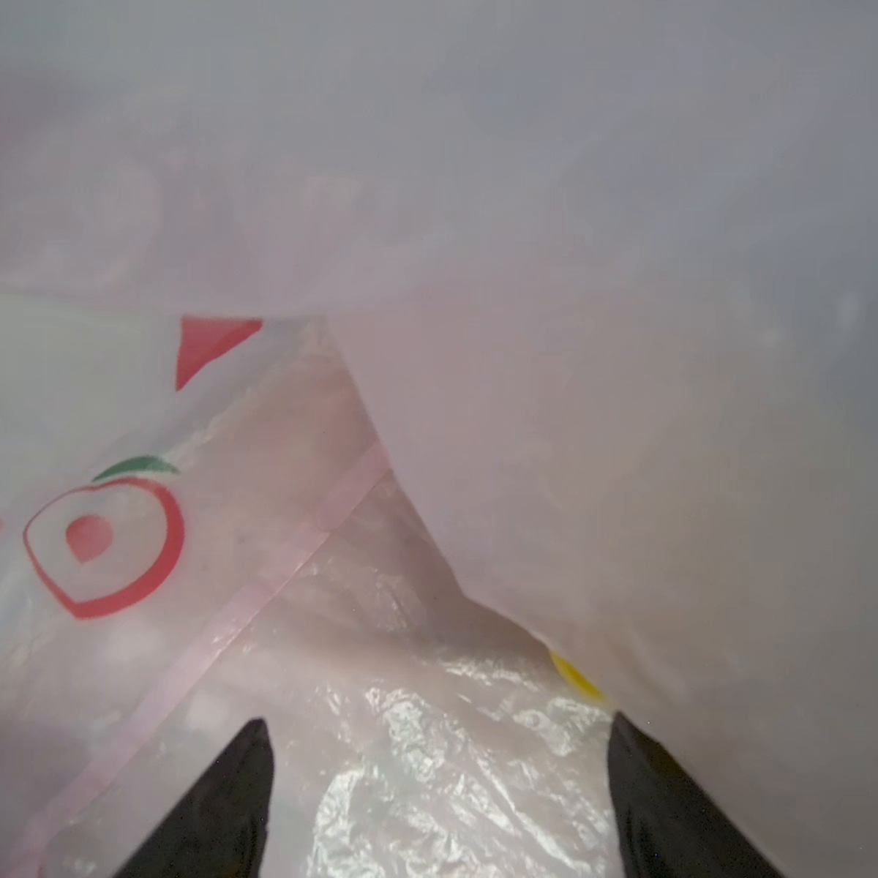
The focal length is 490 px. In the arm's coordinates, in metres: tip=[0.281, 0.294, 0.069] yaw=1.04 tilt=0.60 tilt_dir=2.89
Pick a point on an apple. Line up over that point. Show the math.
Apple: at (107, 538)
Spot straight below the gripper: (462, 654)
Error right in the picture ≈ -0.127 m
Error up in the picture ≈ 0.030 m
Picture right, in the arm's axes = (cos(yaw), sin(yaw)) = (cos(1.04), sin(1.04)) = (0.506, 0.862)
Picture up, in the arm's axes = (-sin(yaw), cos(yaw)) = (-0.862, 0.506)
Move = error right × picture right + error up × picture up = -0.127 × (0.506, 0.862) + 0.030 × (-0.862, 0.506) = (-0.090, -0.094) m
Goal = tip + move = (0.281, 0.294) + (-0.090, -0.094) = (0.191, 0.200) m
Length of the move = √((-0.090)² + (-0.094)²) = 0.130 m
Lined up to begin with (within 0.02 m)? 0.130 ≥ 0.02, so no
